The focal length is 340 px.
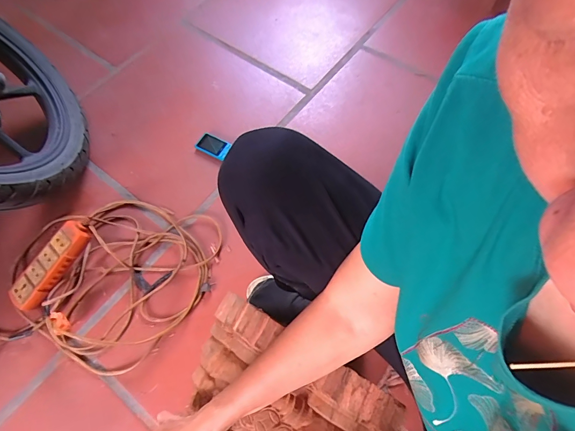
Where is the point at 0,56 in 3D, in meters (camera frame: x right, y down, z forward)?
(-0.638, -0.352, 0.735)

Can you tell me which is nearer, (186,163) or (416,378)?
(416,378)

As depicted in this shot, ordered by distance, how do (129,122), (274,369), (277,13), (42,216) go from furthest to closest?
1. (277,13)
2. (129,122)
3. (42,216)
4. (274,369)

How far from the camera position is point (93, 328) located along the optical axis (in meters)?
0.671

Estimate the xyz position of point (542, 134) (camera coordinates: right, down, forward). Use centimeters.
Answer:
(6.4, -2.0, 8.6)

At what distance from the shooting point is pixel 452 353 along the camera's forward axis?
288 millimetres

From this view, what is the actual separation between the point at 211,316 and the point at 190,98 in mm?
555

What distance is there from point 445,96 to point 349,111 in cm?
73.0

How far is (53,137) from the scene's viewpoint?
0.738 meters

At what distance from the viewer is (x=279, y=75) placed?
3.227 ft

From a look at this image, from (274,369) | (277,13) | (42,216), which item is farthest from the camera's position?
(277,13)

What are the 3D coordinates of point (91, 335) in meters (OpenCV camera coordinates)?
(-0.392, 0.240, 0.667)

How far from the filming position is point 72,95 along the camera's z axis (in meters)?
0.800

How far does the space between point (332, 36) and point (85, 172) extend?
2.651 feet

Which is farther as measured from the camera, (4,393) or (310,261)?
(4,393)

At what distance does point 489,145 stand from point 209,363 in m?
0.433

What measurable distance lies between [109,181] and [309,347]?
656mm

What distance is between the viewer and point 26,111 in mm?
814

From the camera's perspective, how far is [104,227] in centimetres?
73.4

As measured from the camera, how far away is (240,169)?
0.323 m

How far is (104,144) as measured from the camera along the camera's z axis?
32.41 inches

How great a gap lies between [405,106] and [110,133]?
0.780 metres

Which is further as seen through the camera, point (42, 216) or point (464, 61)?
point (42, 216)
